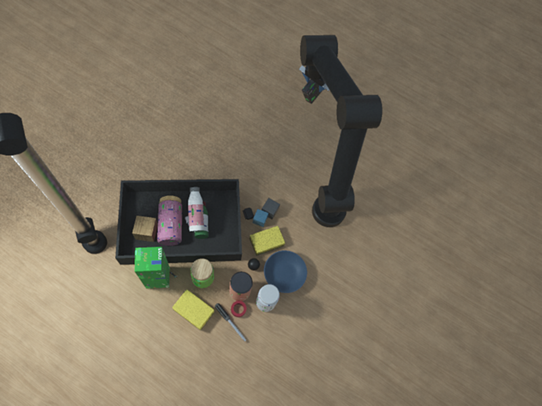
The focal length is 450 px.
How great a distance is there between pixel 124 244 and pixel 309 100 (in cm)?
82.2

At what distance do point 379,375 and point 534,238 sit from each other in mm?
771

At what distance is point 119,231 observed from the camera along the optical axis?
4.505ft

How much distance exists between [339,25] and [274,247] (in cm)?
104.9

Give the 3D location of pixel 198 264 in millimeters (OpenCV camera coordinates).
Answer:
(-216, 184, 1325)

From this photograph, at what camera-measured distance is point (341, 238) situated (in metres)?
1.521

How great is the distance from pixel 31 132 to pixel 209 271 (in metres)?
0.826

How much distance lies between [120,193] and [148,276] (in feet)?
1.043

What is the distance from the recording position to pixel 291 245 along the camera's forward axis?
149.3 centimetres

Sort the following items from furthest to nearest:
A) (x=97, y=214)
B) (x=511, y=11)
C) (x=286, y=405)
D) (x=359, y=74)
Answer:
1. (x=511, y=11)
2. (x=359, y=74)
3. (x=97, y=214)
4. (x=286, y=405)

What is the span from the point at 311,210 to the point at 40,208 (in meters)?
0.894

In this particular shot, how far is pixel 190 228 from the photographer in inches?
54.90

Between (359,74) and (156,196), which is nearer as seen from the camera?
(156,196)

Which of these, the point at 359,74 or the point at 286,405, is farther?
the point at 359,74

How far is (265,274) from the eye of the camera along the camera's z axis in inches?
55.59

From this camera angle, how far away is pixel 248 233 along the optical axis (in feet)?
4.903

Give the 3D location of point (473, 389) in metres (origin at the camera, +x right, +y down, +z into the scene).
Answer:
(0.621, 0.571, 1.368)

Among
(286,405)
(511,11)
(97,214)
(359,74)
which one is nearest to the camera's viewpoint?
(286,405)

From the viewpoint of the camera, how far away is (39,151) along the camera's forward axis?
5.030 ft

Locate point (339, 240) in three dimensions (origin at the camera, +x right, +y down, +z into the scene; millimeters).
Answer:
(231, 128, 1517)

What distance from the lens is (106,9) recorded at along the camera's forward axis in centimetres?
181.4

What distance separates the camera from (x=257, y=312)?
139.2 cm

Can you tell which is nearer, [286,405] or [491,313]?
[286,405]
